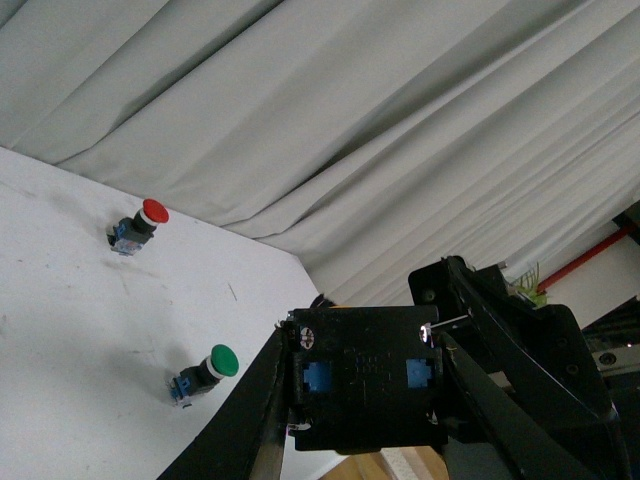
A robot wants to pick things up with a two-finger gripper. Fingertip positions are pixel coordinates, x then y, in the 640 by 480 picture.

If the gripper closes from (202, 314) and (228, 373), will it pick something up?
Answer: No

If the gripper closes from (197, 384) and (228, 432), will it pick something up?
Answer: No

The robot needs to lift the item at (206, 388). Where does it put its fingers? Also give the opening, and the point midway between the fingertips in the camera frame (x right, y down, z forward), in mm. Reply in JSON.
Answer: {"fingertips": [[191, 351], [221, 396]], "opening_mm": 60, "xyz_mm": [-127, 142, 440]}

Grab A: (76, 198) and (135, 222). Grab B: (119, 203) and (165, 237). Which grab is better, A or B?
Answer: B

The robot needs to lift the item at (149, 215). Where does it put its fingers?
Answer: [[115, 214], [166, 234]]

